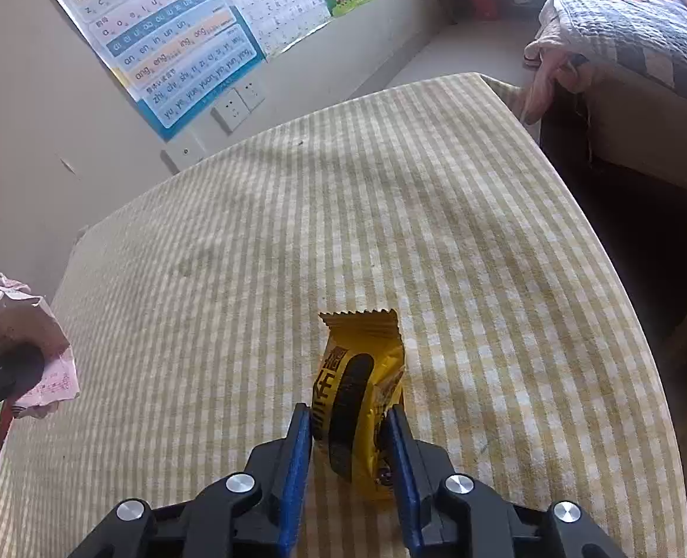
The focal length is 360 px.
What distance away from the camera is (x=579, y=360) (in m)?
0.123

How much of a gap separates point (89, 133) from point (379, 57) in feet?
3.836

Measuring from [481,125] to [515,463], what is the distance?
0.225m

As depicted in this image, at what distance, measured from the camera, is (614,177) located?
322 mm

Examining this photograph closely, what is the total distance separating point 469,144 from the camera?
0.751 feet

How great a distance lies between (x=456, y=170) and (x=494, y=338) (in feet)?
0.387

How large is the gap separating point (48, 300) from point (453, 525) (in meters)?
0.771

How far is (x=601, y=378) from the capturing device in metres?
0.114

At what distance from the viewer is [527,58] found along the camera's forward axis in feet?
3.787

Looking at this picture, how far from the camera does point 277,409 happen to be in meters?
0.161

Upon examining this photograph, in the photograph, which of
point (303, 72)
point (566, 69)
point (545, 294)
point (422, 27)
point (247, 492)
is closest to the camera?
point (247, 492)

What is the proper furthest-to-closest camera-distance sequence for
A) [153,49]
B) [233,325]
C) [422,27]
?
[422,27] → [153,49] → [233,325]

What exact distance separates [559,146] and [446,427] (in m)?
0.365

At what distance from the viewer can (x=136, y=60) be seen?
58.3 centimetres

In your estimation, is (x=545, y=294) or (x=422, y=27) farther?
(x=422, y=27)

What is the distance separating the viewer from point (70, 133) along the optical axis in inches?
20.25

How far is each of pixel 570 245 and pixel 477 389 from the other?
8.9cm

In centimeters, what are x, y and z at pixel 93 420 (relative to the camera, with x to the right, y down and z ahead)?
(-18.6, 9.7, 20.5)

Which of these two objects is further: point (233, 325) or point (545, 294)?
point (233, 325)

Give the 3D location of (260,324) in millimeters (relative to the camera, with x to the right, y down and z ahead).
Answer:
(-46, 25, 197)

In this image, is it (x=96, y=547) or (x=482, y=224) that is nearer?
(x=96, y=547)

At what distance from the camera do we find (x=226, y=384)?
0.180 m

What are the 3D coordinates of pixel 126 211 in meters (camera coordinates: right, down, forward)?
(-0.271, -0.093, 0.394)
